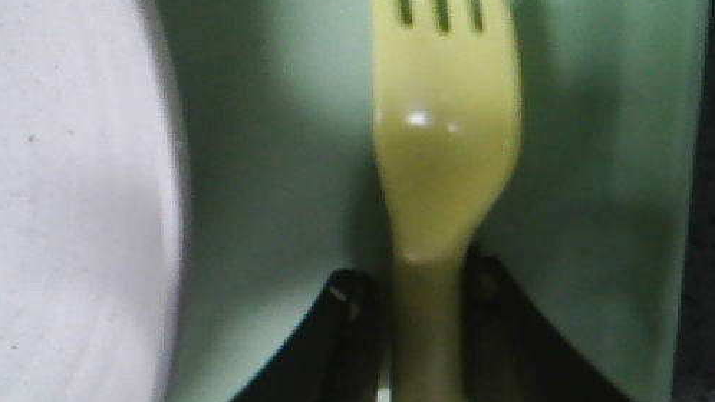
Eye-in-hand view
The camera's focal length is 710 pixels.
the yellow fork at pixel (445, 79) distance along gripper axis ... 0.3 in
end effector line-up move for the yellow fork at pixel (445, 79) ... Right: 0.1 in, up: 1.6 in
